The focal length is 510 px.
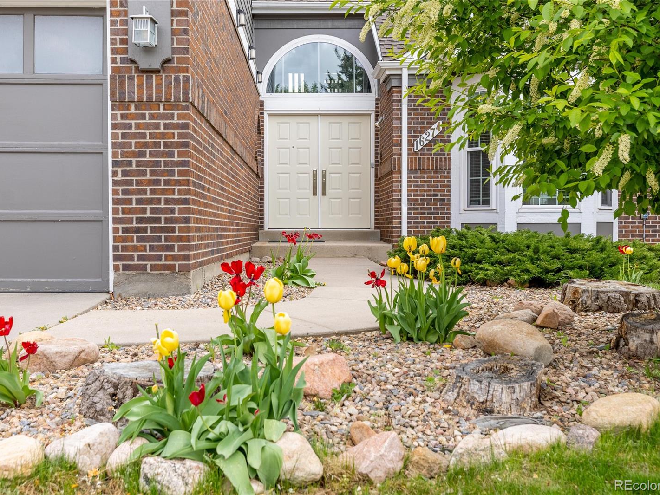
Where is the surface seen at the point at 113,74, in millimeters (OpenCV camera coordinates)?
(-1912, -1525, 4488)

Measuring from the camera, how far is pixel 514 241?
20.5 ft

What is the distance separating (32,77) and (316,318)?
11.4 ft

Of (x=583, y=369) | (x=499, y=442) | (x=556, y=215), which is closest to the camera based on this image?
(x=499, y=442)

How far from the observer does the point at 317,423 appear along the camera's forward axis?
2.14 metres

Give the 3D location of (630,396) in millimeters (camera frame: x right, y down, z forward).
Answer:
(1295, 643, 2252)

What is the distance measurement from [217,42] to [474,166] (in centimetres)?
475

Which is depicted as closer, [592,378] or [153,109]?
[592,378]

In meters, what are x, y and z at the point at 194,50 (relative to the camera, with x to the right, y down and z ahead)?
(-1.23, -1.80, 4.66)

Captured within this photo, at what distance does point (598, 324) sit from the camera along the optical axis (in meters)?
3.81

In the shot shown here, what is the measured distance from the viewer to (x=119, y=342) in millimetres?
3038

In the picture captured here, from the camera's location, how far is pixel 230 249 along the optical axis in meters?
6.88

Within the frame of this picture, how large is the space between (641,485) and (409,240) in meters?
1.65

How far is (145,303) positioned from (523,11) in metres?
3.52

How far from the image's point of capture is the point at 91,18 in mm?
4711

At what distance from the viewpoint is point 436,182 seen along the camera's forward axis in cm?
876

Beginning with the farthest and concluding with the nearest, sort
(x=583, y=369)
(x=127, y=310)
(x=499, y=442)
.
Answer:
(x=127, y=310) > (x=583, y=369) > (x=499, y=442)

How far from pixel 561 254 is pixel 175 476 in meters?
5.39

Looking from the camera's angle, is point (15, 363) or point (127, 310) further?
point (127, 310)

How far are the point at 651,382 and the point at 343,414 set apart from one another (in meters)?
1.66

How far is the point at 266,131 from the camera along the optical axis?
10.1 metres

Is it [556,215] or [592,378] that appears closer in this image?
[592,378]

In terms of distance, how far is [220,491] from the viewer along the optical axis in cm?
167
